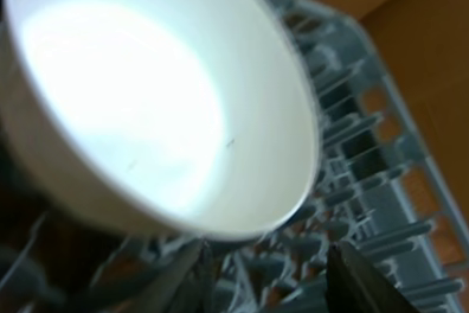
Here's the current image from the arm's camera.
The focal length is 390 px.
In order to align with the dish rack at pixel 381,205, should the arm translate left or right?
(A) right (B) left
A

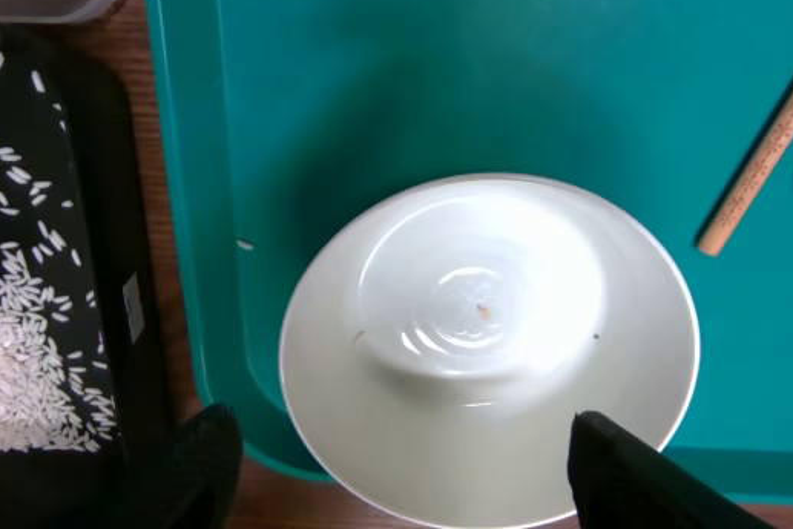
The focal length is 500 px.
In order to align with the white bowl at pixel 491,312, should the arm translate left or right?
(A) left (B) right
B

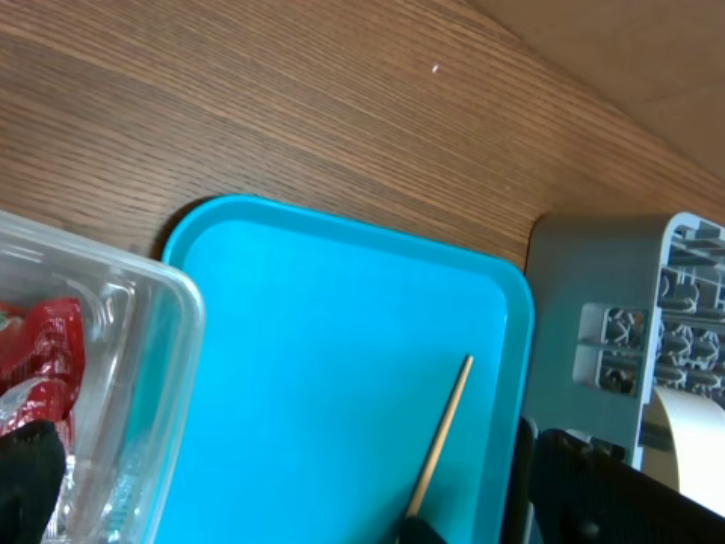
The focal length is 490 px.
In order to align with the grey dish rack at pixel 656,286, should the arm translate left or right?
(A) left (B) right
B

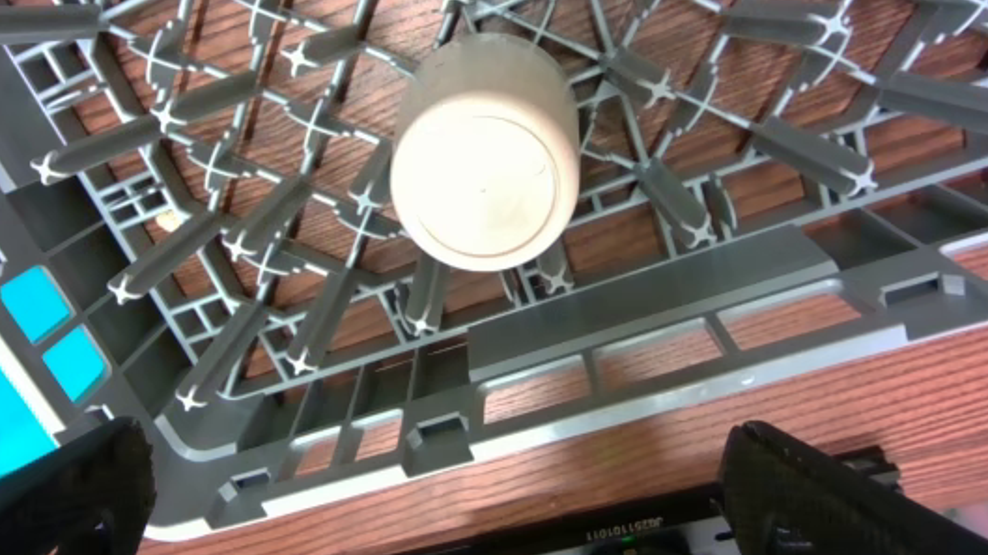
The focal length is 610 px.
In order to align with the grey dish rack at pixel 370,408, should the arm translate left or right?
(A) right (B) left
B

